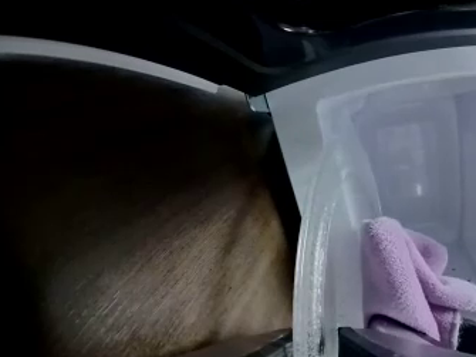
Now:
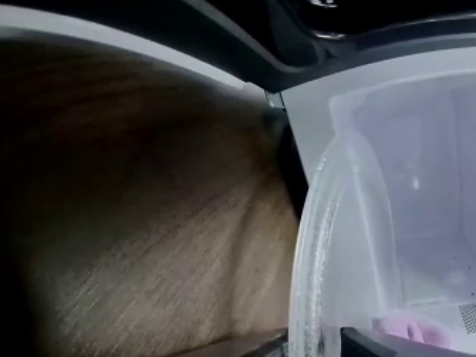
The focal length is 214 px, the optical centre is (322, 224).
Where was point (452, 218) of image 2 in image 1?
[453, 226]
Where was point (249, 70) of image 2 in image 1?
[222, 73]
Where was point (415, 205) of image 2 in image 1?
[415, 212]
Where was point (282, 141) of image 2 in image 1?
[268, 147]
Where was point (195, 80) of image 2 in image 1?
[170, 84]
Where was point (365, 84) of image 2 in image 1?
[357, 86]
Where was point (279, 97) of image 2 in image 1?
[263, 100]
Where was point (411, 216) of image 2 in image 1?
[411, 223]
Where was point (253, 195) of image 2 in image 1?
[234, 205]
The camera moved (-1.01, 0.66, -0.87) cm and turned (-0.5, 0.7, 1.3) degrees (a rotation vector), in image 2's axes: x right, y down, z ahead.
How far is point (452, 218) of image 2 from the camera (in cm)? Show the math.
In image 1: (453, 226)
Lens distortion: too large to triangulate
Depth by eye ≈ 39.7 cm
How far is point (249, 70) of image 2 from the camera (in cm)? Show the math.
In image 1: (222, 73)
Lens distortion: too large to triangulate
Depth by eye ≈ 8.2 cm
